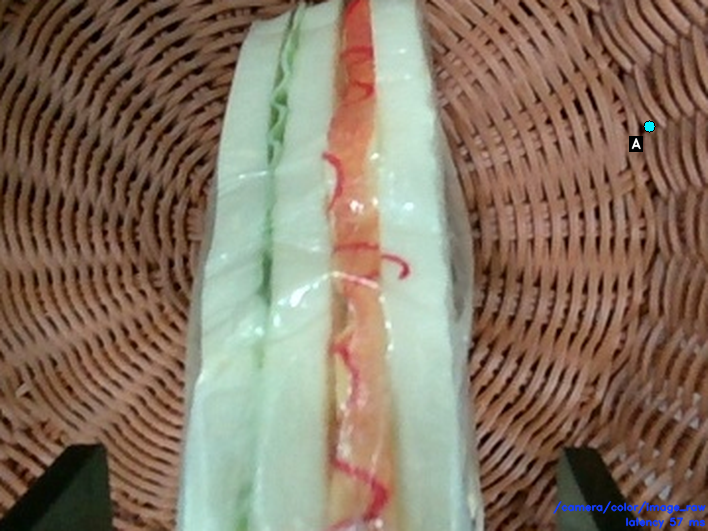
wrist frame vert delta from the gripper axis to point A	Up: 6.7 centimeters.
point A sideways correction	Right: 8.4 centimeters.
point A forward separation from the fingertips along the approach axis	6.5 centimeters.
